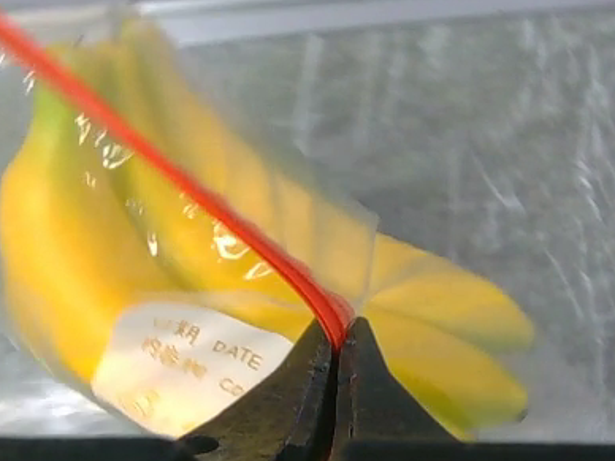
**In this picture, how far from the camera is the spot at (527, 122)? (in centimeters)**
Approximately 44.5 cm.

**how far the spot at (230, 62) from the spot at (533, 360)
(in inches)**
11.7 in

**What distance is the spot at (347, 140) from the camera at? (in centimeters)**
That's 44.2 cm.

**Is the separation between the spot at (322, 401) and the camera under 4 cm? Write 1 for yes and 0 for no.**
0

